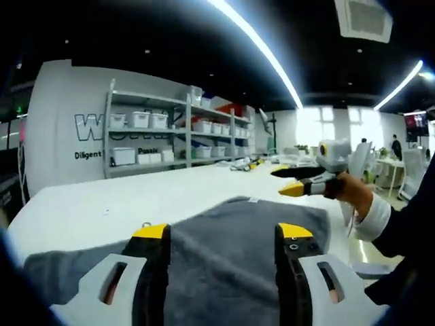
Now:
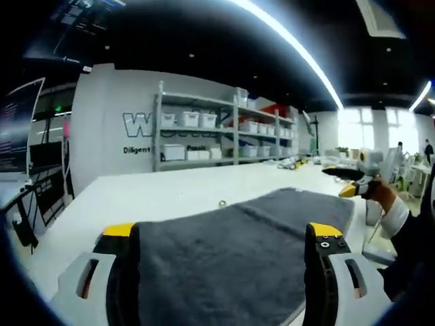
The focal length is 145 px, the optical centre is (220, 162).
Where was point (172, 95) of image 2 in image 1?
[123, 94]
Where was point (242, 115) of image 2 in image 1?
[196, 114]
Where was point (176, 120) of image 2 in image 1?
[126, 121]
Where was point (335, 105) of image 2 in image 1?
[294, 104]
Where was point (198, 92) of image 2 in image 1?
[152, 91]
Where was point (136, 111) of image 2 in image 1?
[88, 112]
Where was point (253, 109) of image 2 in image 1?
[207, 108]
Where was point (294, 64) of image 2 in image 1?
[254, 63]
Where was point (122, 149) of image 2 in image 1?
[73, 154]
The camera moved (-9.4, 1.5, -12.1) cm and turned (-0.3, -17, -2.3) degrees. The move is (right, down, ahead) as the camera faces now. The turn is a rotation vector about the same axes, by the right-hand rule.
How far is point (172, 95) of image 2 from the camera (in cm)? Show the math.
Same point in image 1: (123, 94)
Lens distortion: too large to triangulate
Depth ≈ 205.4 cm
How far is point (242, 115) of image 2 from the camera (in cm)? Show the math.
Same point in image 1: (196, 114)
Lens distortion: small
With the camera's turn undone = (196, 114) rotated by (0.3, 17, 2.3) degrees = (241, 113)
Disparity in y = 113 − 115 = -2 px, too small to triangulate
Depth ≈ 346.8 cm
